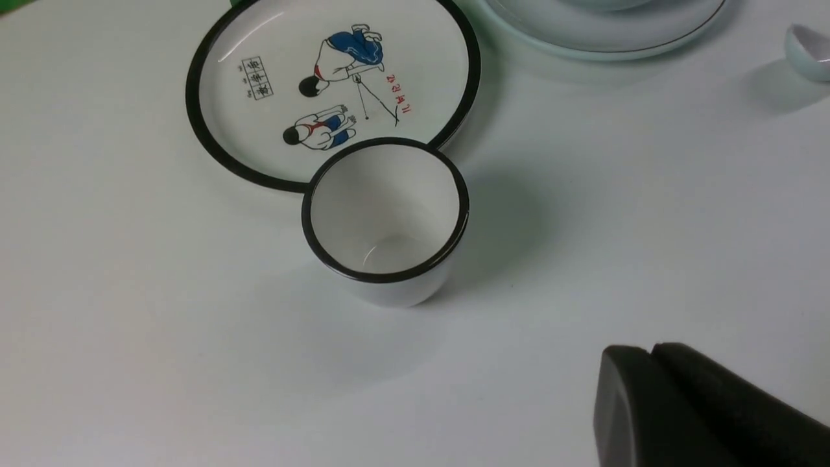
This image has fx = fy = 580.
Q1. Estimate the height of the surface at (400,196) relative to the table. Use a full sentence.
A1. Measured up from the table, the surface at (400,196) is at 4.2 centimetres.

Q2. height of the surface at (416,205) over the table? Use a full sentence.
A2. Measured up from the table, the surface at (416,205) is at 3.6 centimetres.

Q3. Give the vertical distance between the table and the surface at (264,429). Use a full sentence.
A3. Relative to the table, the height of the surface at (264,429) is 0.0 centimetres.

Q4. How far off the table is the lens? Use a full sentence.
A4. The camera is 30.4 centimetres above the table.

